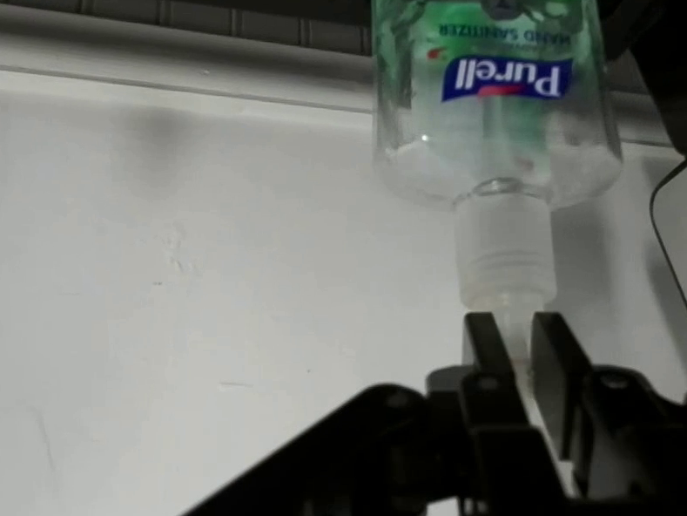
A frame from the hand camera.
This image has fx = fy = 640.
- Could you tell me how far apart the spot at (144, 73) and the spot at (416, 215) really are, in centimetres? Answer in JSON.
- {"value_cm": 18.2}
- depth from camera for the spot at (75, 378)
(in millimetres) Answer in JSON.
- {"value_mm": 324}
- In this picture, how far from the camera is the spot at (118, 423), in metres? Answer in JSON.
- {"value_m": 0.319}
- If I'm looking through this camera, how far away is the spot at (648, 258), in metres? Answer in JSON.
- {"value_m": 0.430}
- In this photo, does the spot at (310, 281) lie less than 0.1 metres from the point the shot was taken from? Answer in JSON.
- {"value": false}
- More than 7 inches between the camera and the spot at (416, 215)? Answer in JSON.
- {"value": true}
